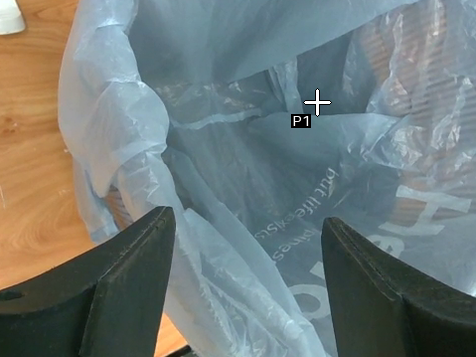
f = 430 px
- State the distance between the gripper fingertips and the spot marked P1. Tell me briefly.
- roughly 11.1 in
